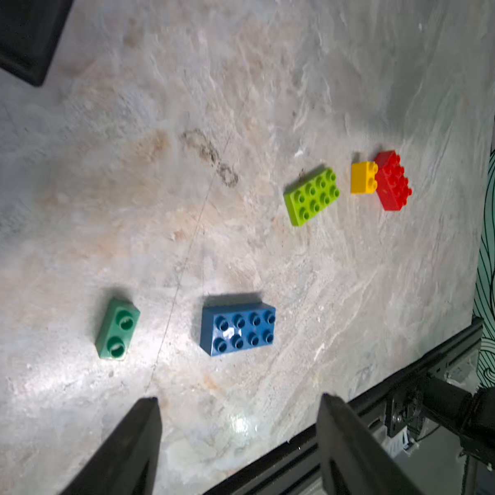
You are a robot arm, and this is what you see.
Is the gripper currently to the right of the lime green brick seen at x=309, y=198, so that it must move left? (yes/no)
no
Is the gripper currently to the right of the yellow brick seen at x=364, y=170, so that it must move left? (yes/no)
no
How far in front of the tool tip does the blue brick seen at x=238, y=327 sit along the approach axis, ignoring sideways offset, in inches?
~4.3 in
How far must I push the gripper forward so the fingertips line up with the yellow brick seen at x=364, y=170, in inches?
~9.6 in
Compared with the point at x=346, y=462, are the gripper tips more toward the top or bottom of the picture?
top
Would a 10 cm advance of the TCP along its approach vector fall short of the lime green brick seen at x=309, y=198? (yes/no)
yes
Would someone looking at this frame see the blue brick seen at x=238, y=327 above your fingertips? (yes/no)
yes
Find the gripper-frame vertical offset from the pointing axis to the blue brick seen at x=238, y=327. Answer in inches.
2.4 in down
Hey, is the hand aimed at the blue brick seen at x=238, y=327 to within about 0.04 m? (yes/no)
no
